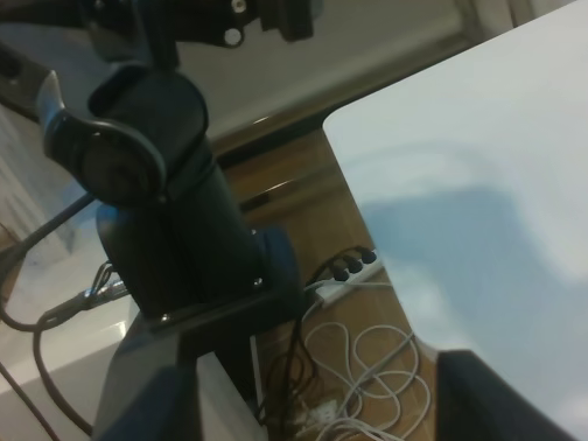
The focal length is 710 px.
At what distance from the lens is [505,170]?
0.60m

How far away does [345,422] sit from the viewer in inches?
73.50

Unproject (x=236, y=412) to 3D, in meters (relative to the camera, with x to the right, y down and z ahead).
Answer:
(-0.134, 0.446, 1.663)

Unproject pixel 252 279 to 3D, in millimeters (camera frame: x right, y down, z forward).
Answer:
(-32, 46, 549)

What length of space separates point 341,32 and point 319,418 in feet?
6.04

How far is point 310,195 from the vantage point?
3.07 meters

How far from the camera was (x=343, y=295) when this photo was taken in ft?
7.70

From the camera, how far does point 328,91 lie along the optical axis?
10.807ft

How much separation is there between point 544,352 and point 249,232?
0.24 m

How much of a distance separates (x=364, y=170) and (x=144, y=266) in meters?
0.28

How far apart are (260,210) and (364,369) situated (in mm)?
1258

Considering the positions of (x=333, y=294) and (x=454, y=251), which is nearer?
(x=454, y=251)

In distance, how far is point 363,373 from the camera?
6.588 ft

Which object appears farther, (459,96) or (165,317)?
(459,96)

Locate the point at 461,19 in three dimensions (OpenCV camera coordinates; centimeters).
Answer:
(74.5, -89.6, 317.5)

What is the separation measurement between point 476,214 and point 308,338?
5.579 ft

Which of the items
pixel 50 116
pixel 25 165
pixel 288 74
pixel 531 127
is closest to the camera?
pixel 50 116

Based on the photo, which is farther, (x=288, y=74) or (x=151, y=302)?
(x=288, y=74)

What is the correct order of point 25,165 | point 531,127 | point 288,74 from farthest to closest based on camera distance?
point 288,74
point 25,165
point 531,127

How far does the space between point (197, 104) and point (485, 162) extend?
0.26m

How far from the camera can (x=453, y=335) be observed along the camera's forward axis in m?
0.47

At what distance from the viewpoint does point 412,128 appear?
2.429ft

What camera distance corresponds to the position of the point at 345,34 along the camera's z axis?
3163mm
